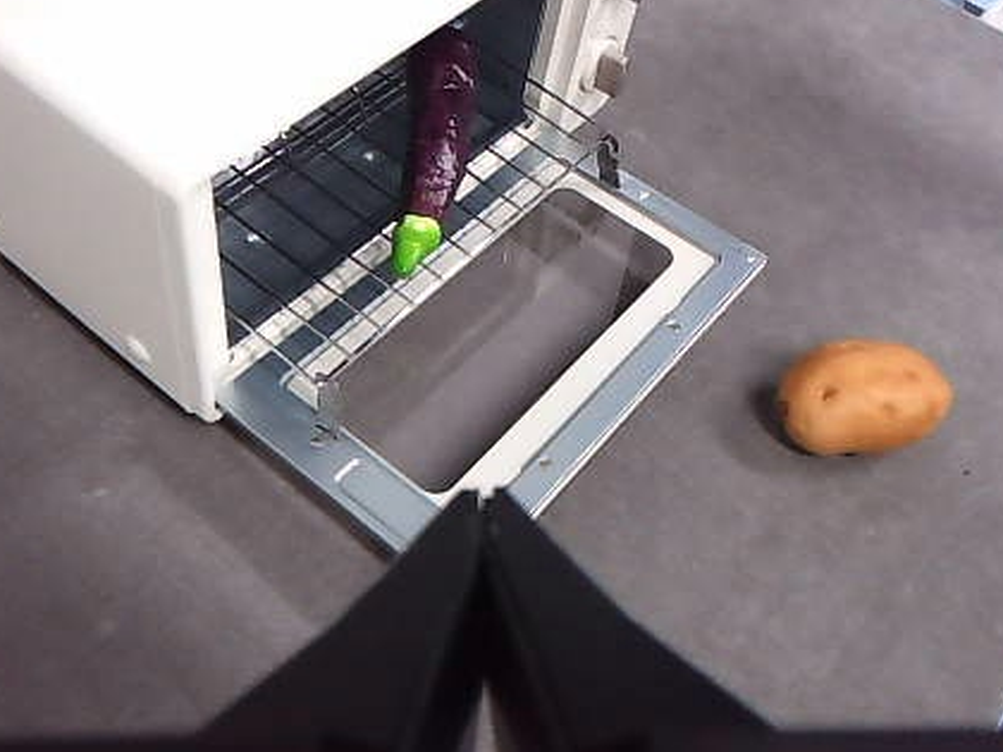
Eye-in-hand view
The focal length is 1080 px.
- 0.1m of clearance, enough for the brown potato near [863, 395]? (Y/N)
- Y.
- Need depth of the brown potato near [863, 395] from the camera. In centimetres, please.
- About 58.3cm.
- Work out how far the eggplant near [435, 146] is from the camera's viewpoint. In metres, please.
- About 0.568m.
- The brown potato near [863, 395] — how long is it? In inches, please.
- About 3.7in.
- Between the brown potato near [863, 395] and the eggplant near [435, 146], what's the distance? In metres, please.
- About 0.264m.
